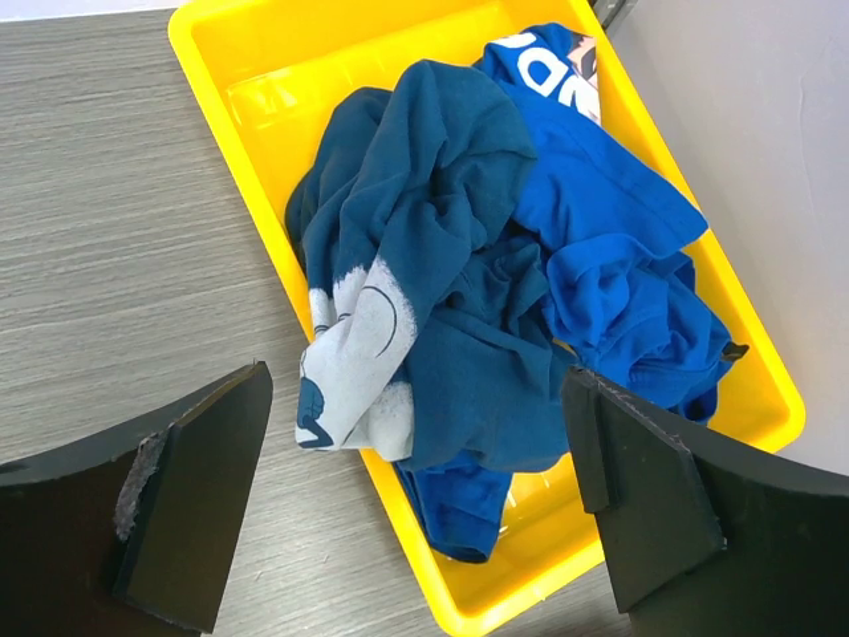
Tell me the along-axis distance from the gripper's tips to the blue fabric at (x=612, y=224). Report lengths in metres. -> approximately 0.136 metres
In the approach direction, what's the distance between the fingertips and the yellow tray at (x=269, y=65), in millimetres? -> approximately 260 millimetres
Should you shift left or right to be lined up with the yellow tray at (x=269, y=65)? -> left
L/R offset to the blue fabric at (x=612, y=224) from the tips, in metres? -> right by 0.102 metres
